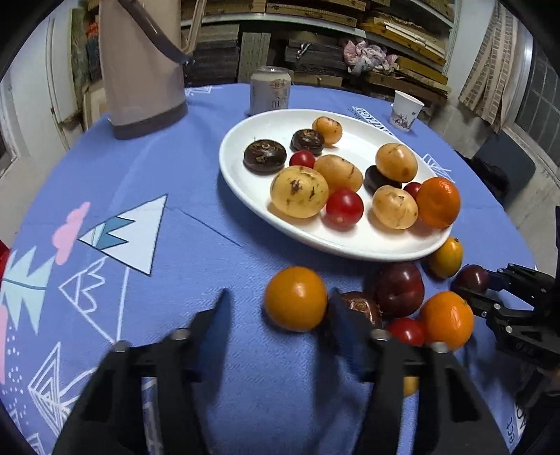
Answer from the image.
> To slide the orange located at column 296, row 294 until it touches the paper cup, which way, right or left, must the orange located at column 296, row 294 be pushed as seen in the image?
right
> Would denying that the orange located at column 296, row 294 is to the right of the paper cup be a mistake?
no
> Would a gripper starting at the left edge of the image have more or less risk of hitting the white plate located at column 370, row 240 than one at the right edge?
less
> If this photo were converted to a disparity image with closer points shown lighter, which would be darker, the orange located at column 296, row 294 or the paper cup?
the paper cup
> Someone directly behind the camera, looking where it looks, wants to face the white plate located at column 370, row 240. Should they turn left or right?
right
